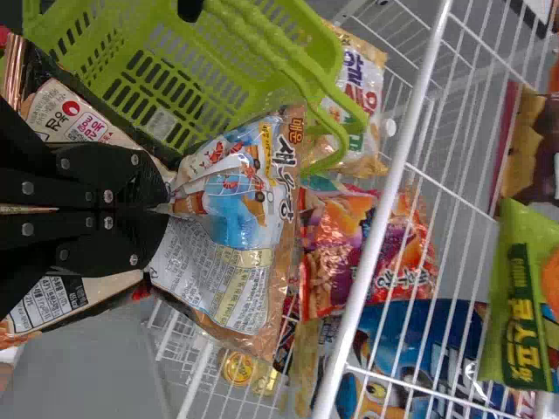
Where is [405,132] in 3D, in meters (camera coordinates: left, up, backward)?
(-0.101, 0.063, -0.285)

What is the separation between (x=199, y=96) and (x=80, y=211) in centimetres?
50.3

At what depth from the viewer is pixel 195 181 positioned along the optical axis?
17.5 cm

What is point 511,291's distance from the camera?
0.953 feet

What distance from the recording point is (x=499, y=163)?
346 millimetres

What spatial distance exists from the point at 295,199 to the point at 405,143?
127 millimetres

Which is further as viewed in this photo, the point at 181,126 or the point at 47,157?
the point at 181,126

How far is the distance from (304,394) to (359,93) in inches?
17.39

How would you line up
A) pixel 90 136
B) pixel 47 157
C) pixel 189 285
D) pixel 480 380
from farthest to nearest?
pixel 480 380 > pixel 189 285 > pixel 90 136 > pixel 47 157

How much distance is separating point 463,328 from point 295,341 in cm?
23.3

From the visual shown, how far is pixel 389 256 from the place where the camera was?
0.464m

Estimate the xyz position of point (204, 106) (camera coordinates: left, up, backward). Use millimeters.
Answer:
(134, 174, -589)

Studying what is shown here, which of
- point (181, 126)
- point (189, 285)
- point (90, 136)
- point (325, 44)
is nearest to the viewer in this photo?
point (90, 136)

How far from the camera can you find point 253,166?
0.190 meters

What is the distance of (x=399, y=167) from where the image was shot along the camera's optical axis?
276mm

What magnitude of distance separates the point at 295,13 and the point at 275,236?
0.326m

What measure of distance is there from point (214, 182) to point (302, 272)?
0.990 feet

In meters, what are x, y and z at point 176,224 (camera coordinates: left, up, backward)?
(0.058, -0.009, -0.186)

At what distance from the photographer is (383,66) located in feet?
1.912

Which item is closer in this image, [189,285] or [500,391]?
[189,285]

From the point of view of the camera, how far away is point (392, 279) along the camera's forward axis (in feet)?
1.549

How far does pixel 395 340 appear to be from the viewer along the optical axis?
0.400 meters

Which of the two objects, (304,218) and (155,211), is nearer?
(155,211)
